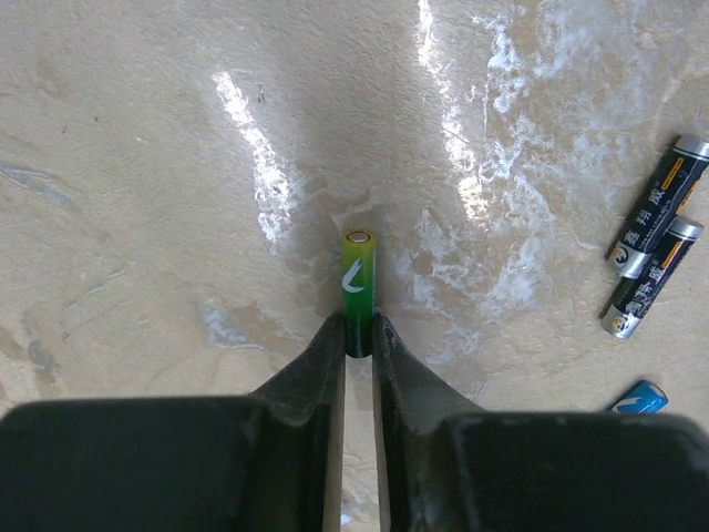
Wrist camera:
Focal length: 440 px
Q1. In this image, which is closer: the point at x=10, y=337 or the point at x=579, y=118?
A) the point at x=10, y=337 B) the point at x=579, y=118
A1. B) the point at x=579, y=118

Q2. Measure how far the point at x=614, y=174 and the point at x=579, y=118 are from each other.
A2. 0.8 inches

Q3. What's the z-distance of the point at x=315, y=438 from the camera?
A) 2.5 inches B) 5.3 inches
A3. A) 2.5 inches

